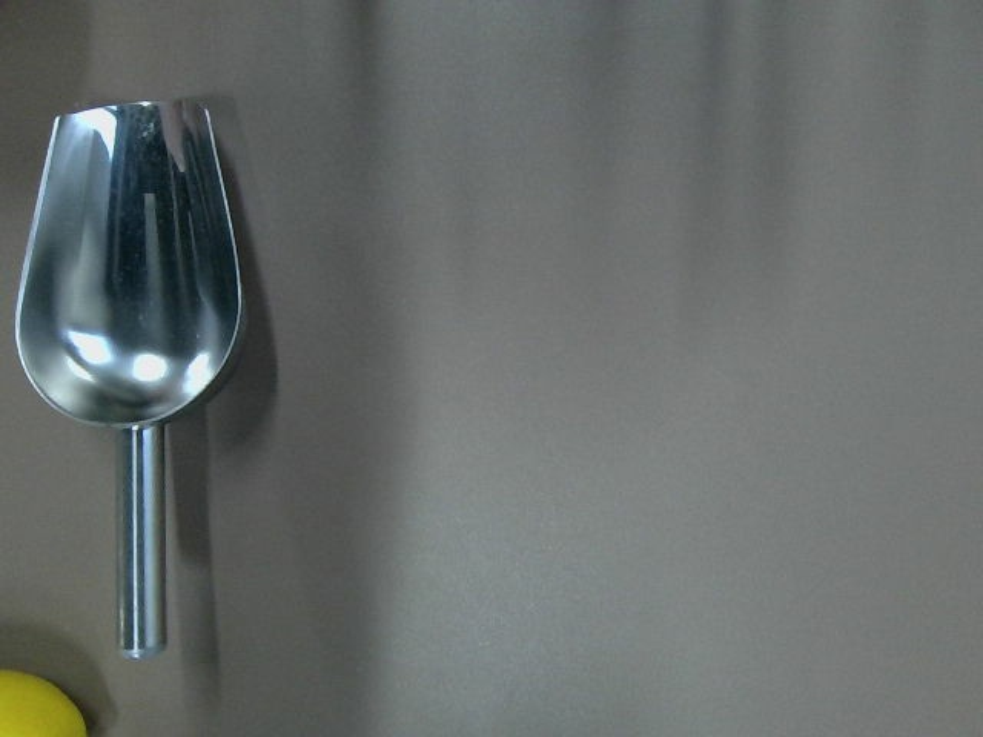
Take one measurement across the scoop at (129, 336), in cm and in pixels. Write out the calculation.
Real size ≈ 23.5 cm
Edge pixels: (120, 105), (142, 656)
Size in pixels = sqrt((142 - 120)^2 + (656 - 105)^2) = 551 px
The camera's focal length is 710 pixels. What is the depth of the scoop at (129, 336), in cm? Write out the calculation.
Distance = focal length * real size / size in pixels = 710 * 23.5 / 551 = 30.3 cm
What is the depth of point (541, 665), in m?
0.340
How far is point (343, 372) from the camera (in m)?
0.333
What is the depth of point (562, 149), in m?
0.317
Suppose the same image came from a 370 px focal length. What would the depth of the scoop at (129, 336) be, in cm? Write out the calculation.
Distance = focal length * real size / size in pixels = 370 * 23.5 / 551 = 15.8 cm
